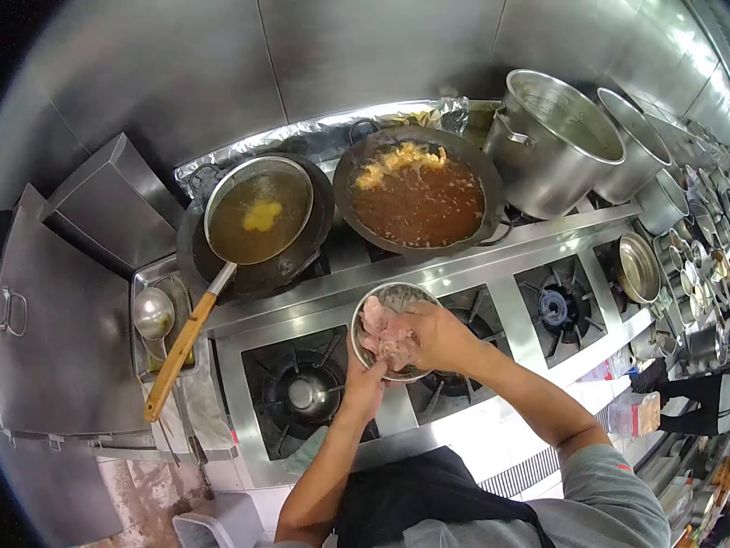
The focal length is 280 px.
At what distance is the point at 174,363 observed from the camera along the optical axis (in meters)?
0.401

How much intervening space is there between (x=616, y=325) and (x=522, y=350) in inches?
17.31

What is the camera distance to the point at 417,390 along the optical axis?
2.130ft

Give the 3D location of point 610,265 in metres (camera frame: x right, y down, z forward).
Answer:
(0.896, -0.045, 0.737)

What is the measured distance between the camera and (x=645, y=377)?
1.211 meters

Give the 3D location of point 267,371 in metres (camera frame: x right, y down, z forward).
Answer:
(-0.264, 0.254, 0.685)

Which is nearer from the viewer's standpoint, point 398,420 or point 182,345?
point 182,345

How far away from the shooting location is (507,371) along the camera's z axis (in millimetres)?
321

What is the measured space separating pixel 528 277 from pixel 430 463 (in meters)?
0.603

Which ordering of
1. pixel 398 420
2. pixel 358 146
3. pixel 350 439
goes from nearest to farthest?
1. pixel 350 439
2. pixel 398 420
3. pixel 358 146

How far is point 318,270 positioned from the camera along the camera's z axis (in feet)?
2.167

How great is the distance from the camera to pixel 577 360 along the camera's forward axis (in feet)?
2.124

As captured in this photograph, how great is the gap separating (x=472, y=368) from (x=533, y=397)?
10.1 centimetres

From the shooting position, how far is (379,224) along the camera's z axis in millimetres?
621

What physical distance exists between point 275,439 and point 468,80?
1166 millimetres

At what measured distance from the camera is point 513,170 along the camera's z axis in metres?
0.645

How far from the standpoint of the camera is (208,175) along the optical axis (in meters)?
0.664

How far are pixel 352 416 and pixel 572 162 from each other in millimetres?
732

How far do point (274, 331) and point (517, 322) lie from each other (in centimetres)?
68.4

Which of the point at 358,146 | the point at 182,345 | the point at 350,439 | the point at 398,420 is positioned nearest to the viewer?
the point at 350,439

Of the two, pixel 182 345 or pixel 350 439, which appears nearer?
pixel 350 439

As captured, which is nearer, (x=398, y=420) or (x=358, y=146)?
(x=398, y=420)

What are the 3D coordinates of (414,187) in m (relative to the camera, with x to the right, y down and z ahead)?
(0.118, -0.214, 0.660)
